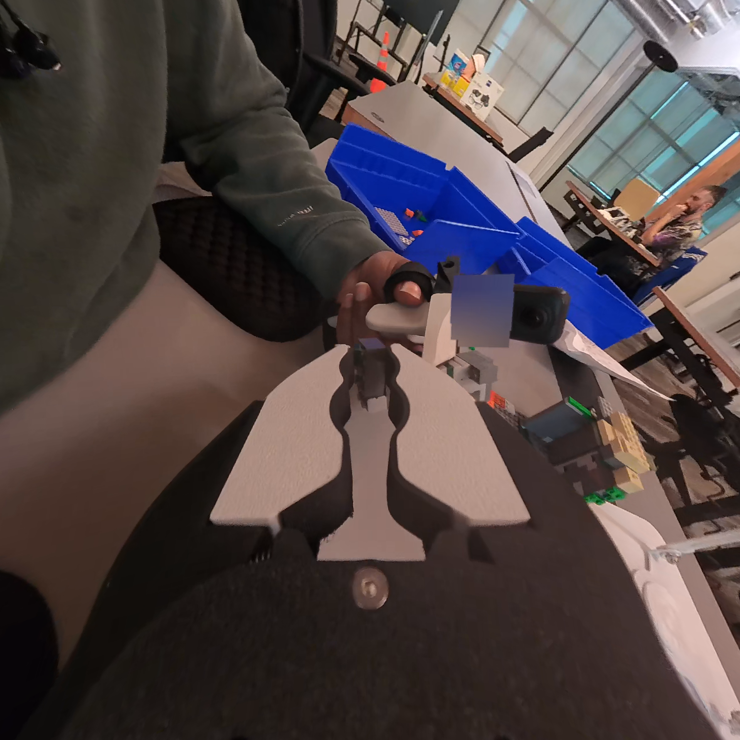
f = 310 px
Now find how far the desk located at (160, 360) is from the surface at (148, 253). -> 9.3 cm
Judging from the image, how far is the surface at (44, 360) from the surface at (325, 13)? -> 168.3 cm
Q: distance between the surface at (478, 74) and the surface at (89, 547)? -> 327.4 cm
